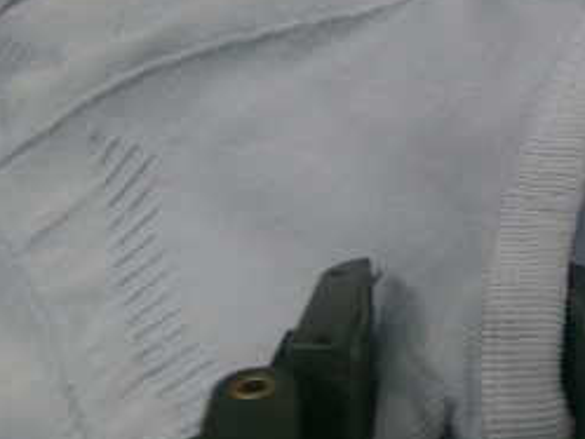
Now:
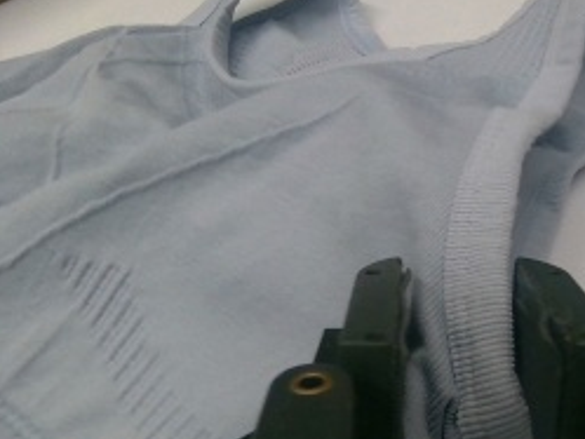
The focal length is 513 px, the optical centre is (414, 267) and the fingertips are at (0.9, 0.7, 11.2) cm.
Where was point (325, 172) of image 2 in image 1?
[371, 85]
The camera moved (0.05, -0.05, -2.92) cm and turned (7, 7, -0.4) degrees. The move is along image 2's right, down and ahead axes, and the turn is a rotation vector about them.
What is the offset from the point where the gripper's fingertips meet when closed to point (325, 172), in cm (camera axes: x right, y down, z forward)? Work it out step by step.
In image 1: (371, 85)
Lens distortion: small
With the camera's turn undone = (371, 85) rotated by (-7, -7, 0.4) degrees = (311, 150)
Parallax in y = 150 - 172 = -22 px
Pixels from centre = 150 - 267 = -117 px
Depth = (focal length * move down - pixels from centre * move ahead) / parallax = (513 * (-0.05) - (-117) * (-2.92)) / (-22) = (-25.65 - 341.64) / (-22) = -367.29 / (-22) = 16.7 cm
Right of the camera = (x - centre x) * depth / focal length = (325 - 414) * 16.7 / 513 = -2.9 cm
Down from the camera = (y - centre y) * depth / focal length = (172 - 267) * 16.7 / 513 = -3.1 cm
Offset = (right, down, depth) - fingertips = (-2.9, -3.1, 16.7) - (0.9, 0.7, 11.2) = (-3.8, -3.8, 5.5) cm
Would the fingertips close on that exact spot? no
